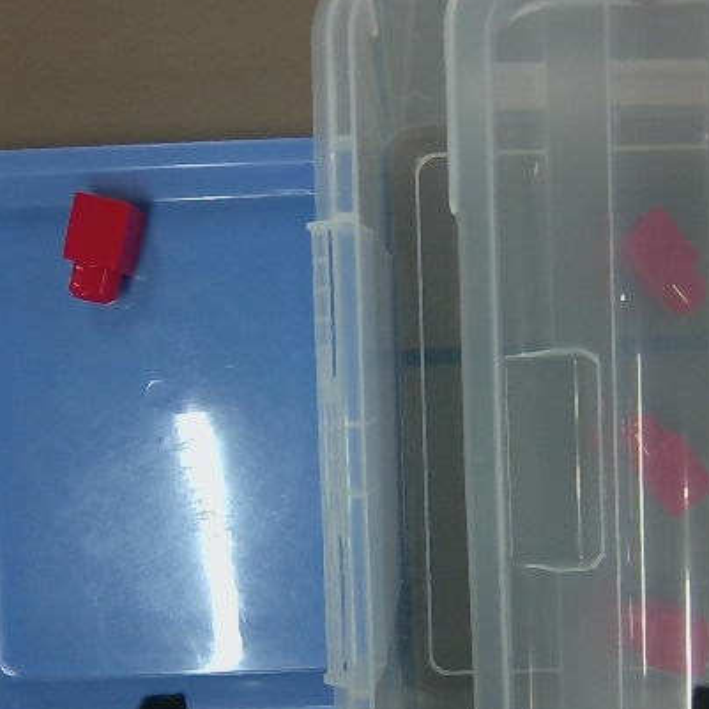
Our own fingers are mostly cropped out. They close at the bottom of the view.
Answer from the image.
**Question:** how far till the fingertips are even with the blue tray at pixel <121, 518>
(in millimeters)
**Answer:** 328 millimeters.

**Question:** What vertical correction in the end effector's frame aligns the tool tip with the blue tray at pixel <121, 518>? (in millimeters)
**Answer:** 43 millimeters down.

